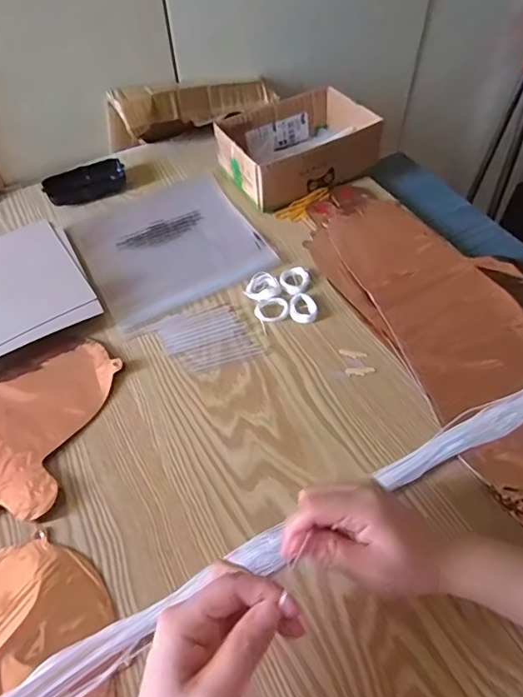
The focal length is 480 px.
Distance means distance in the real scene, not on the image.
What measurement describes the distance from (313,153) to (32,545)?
1.661 feet

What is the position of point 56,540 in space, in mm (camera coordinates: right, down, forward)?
(-168, 156, 392)

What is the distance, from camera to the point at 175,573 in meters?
0.380

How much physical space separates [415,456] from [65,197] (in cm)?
53.9

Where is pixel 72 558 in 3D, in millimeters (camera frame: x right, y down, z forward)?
(-152, 167, 384)

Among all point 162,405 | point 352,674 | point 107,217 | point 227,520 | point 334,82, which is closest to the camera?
point 352,674

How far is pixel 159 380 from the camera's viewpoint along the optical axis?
476mm

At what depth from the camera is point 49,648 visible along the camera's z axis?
349 mm

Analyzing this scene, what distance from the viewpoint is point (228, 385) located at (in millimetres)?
472

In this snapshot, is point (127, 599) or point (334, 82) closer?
point (127, 599)

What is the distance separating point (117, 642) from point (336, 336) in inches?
12.85

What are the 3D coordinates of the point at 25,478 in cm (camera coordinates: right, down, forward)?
(-20.6, 11.3, 41.3)

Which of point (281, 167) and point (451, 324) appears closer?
point (451, 324)

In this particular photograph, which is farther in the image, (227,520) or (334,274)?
(334,274)

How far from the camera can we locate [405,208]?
618 millimetres

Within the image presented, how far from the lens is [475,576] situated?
32.6 cm

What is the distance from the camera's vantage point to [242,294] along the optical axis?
53.7cm

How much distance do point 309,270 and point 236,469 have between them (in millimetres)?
248

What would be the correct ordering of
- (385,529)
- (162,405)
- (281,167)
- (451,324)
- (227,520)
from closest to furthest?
(385,529)
(227,520)
(162,405)
(451,324)
(281,167)

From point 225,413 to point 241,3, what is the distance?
583 mm

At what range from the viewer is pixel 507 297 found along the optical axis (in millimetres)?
535

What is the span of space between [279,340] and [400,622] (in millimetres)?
261

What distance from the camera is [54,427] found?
44.4 cm
